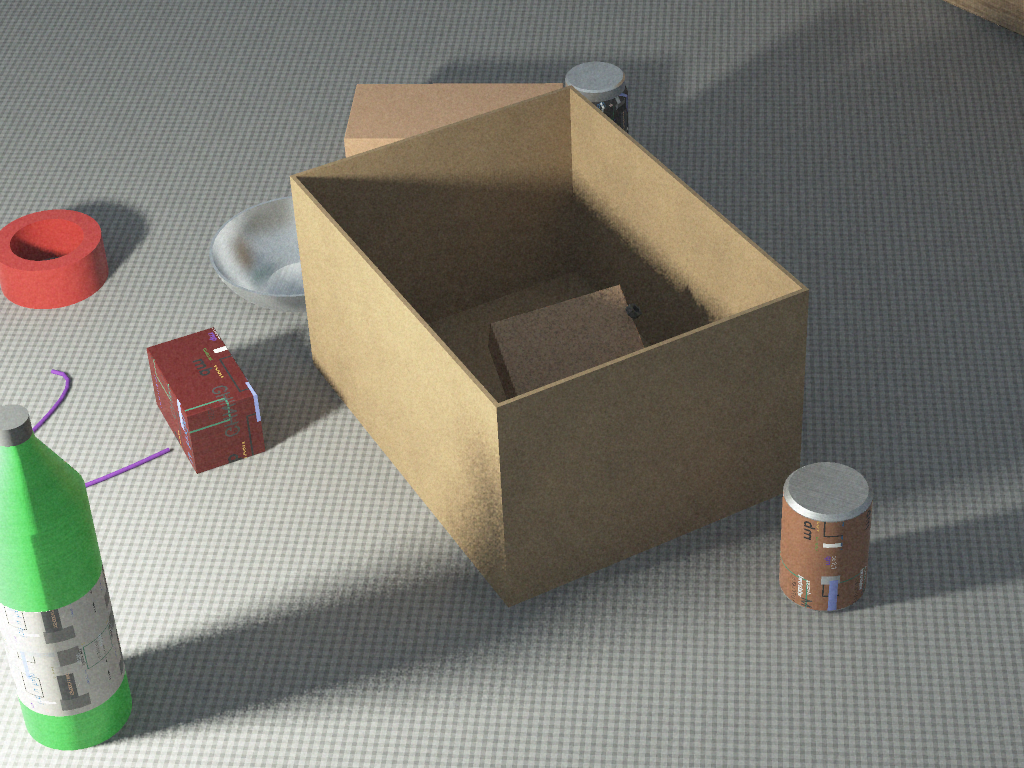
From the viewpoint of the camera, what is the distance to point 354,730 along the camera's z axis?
5.752 ft

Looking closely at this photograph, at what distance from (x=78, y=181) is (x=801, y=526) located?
1019 millimetres

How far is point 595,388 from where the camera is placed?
5.789 ft

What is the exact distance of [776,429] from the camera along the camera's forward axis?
1.905m

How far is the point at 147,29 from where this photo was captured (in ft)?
8.811

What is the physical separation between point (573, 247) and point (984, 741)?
2.383 ft

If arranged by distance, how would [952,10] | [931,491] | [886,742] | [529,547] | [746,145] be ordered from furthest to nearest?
1. [952,10]
2. [746,145]
3. [931,491]
4. [529,547]
5. [886,742]

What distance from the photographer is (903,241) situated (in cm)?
225.9

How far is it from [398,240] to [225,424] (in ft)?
0.841

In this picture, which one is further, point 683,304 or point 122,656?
point 683,304

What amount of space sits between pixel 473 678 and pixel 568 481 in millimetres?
181

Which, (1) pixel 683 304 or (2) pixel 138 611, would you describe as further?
(1) pixel 683 304

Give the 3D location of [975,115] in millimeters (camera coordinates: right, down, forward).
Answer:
(522, -303, 2447)

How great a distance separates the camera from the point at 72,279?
2.218 metres

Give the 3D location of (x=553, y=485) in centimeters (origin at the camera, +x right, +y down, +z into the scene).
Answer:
(3.4, 8.4, 180.2)

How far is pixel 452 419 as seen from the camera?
1824 millimetres

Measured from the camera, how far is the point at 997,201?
2.310m
